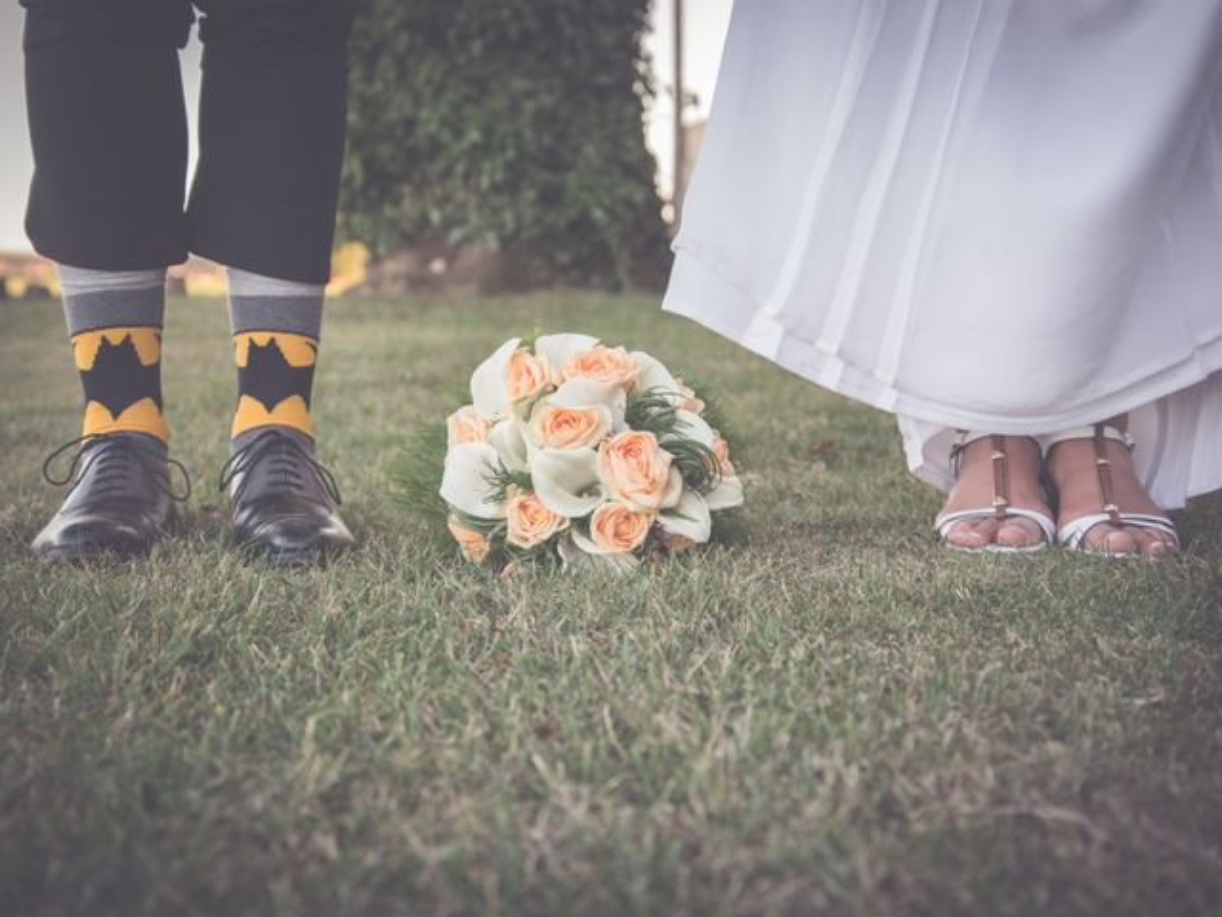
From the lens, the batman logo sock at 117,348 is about 1.48 meters away.
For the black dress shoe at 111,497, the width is 0.11 meters.
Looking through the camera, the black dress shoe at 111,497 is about 1.44 meters away.
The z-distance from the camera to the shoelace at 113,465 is 1.46 meters.
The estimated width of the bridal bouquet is 0.23 meters.
